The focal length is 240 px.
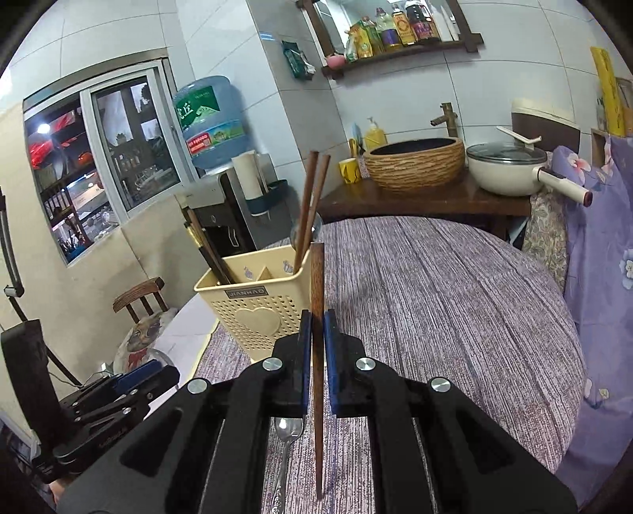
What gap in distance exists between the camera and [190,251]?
103.6cm

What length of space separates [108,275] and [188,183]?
22.78 inches

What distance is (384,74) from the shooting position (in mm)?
848

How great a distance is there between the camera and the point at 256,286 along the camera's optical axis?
241mm

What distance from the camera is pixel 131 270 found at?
0.802 meters

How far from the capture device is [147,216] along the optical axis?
0.855 metres

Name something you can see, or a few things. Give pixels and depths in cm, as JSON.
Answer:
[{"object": "lidded pot", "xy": [510, 170], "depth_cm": 45.8}, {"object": "brown chopstick", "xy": [317, 356], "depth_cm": 11.8}, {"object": "woven basin", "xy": [414, 162], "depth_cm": 65.1}, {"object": "round table", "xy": [455, 297], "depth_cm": 33.0}]

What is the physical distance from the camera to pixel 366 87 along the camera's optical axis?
93.4 centimetres

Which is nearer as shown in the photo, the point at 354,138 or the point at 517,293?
the point at 517,293

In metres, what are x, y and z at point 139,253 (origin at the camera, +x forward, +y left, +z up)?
(0.833, 0.752, 0.008)

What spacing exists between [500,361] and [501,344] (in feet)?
0.087

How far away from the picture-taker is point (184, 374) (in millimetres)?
342

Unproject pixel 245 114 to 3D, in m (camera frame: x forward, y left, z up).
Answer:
(0.897, 0.312, 0.612)

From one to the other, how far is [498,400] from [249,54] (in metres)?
1.202

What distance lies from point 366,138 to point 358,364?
44.36 inches

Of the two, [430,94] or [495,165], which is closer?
[495,165]

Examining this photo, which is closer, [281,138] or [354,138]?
[281,138]

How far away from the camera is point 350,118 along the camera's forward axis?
1.066 metres
